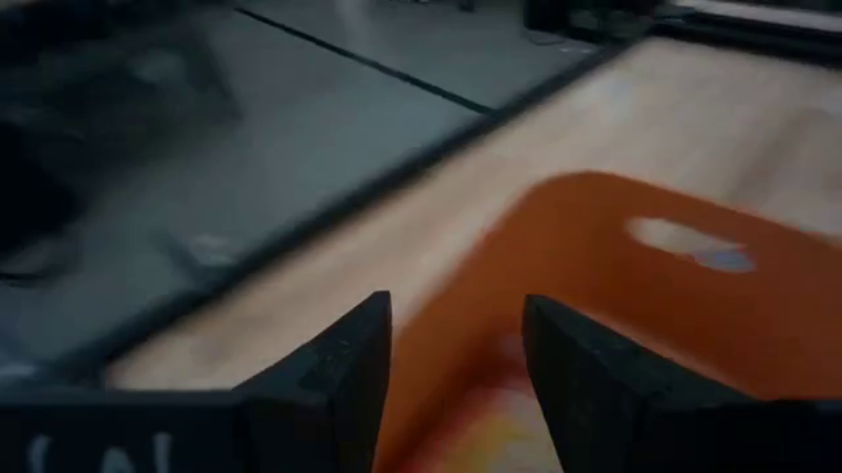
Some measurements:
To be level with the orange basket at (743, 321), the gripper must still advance 12 centimetres.
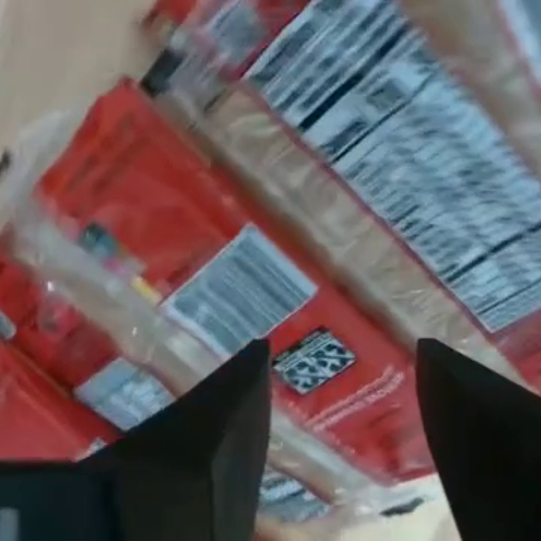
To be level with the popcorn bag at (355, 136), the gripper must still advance 3 centimetres.
